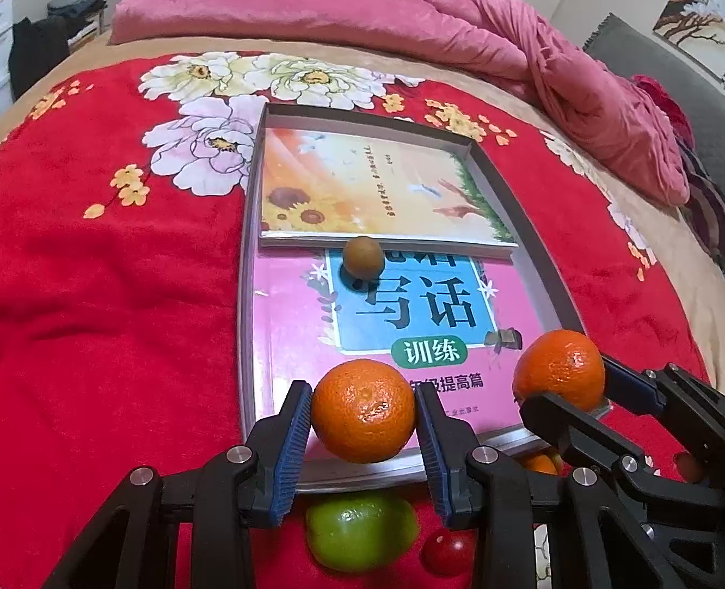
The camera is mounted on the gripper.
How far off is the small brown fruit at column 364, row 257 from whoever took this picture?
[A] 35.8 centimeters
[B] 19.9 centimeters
B
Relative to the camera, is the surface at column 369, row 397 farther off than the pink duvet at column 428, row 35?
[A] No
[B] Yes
A
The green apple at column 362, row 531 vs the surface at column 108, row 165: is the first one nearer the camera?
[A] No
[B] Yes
B
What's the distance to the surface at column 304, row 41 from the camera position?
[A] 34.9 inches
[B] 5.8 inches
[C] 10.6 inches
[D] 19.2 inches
D
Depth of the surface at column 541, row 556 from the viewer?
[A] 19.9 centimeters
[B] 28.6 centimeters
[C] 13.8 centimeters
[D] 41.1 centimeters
C
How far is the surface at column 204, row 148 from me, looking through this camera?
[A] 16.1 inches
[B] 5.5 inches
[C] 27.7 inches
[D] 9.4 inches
D
